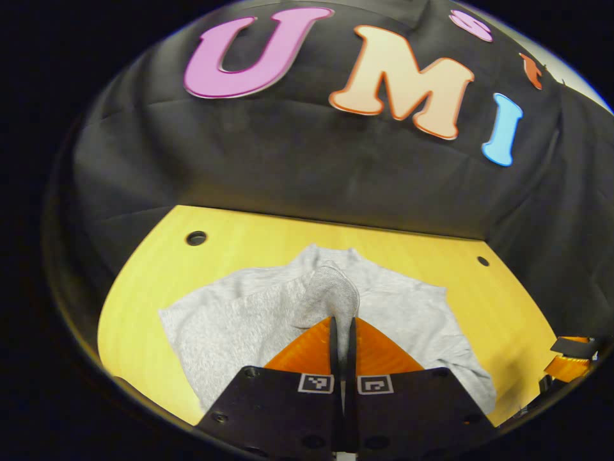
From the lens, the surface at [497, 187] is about 420 mm away.
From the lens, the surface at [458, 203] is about 474 mm away.
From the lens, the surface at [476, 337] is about 247 mm away.
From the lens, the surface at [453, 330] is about 249 mm away.
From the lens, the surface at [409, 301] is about 317 mm away.
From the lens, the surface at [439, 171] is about 434 mm away.
